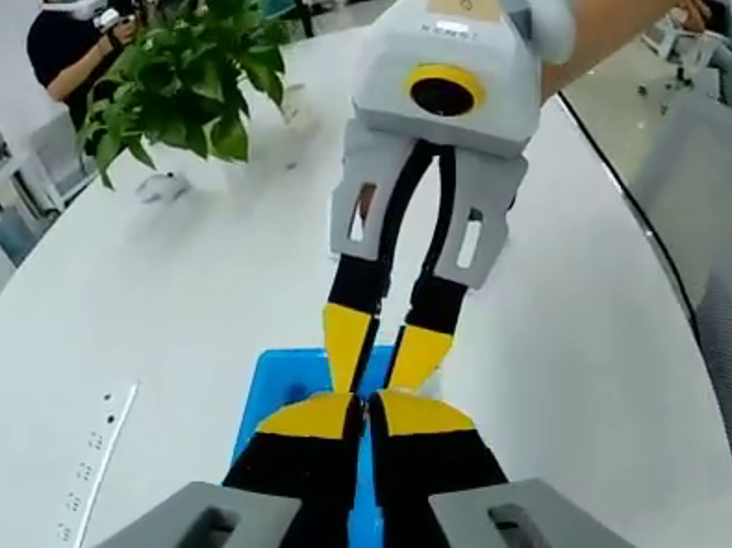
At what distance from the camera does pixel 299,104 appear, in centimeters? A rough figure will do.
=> 72 cm.
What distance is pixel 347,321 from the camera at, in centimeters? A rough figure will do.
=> 16 cm.
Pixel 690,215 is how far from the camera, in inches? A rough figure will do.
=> 12 in.
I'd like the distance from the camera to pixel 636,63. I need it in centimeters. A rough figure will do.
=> 233 cm.
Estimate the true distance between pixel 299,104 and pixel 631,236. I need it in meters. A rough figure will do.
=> 0.63 m.
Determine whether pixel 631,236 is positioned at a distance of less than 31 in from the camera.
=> Yes.
